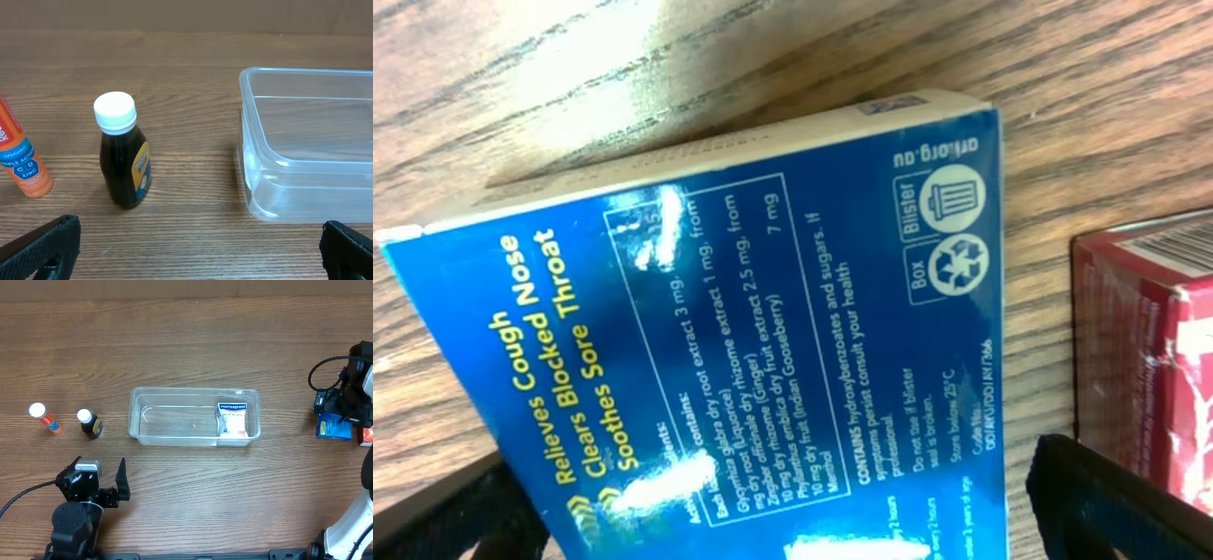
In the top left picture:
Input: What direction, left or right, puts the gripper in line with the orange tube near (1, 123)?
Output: Left
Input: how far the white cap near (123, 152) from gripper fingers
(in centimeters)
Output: Roughly 12.2cm
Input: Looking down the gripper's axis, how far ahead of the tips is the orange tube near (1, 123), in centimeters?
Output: Roughly 10.4cm
